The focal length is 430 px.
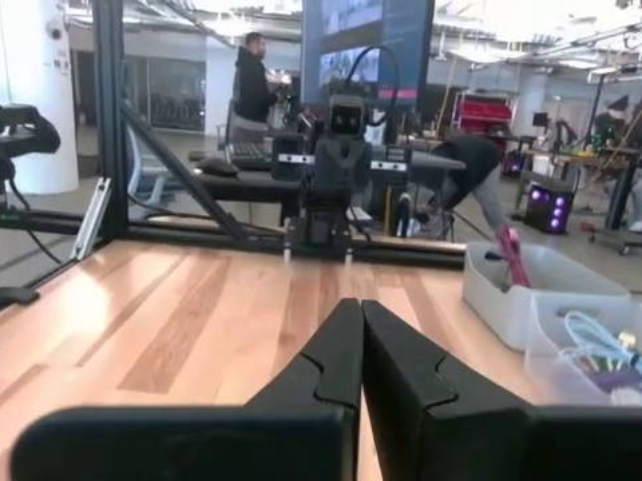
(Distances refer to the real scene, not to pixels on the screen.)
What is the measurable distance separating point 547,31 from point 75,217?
5305 millimetres

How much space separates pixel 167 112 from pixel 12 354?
454.2 centimetres

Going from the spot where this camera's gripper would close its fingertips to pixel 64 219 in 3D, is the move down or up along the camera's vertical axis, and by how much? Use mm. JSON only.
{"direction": "up", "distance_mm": 57}

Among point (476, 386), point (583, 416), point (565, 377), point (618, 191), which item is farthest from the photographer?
point (618, 191)

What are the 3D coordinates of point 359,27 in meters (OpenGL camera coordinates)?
(0.102, 0.572, -1.188)

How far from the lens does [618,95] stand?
4750 millimetres

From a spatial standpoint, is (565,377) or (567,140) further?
(567,140)

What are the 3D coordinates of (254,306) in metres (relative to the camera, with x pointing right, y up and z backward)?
(-0.086, -0.086, -0.573)

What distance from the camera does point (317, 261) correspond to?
2.515 ft

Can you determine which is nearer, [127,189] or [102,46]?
[102,46]

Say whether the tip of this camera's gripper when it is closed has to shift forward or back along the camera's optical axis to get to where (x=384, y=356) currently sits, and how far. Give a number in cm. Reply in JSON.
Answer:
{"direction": "back", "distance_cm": 3.0}

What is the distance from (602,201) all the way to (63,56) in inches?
211.62

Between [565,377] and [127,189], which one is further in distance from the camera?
[127,189]

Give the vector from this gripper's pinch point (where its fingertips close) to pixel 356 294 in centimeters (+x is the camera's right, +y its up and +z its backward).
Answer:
(4.1, -5.9, -53.7)

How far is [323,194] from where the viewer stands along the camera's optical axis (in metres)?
0.755

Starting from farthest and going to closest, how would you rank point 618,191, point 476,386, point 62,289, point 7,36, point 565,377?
point 618,191 → point 7,36 → point 62,289 → point 565,377 → point 476,386

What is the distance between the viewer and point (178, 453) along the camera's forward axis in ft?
0.123

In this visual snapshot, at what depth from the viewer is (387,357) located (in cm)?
7.8

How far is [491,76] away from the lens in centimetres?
481.0

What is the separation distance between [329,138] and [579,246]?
14.925 feet

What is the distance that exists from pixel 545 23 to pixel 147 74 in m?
4.168

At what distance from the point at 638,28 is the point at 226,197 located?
5.463 metres

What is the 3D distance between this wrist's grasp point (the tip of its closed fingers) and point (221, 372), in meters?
0.353

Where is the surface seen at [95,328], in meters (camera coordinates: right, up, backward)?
(-0.248, -0.096, -0.481)

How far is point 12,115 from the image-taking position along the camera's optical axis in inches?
31.44

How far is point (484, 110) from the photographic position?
485.1 cm

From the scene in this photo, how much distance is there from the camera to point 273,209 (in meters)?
1.150
